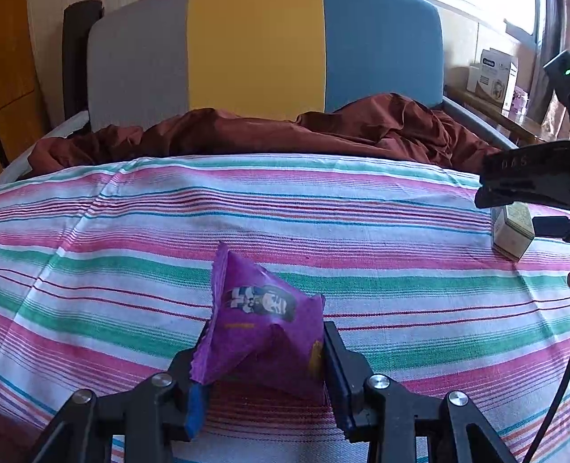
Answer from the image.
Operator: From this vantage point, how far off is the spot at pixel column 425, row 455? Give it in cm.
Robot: 7.6
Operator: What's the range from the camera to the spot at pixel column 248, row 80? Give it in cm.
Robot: 66.8
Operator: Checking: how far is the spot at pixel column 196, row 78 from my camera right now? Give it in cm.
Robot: 66.0
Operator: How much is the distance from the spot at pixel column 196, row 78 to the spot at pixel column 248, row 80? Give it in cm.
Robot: 14.8
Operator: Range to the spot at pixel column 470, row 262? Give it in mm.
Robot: 165
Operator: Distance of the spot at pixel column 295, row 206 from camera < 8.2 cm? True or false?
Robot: false
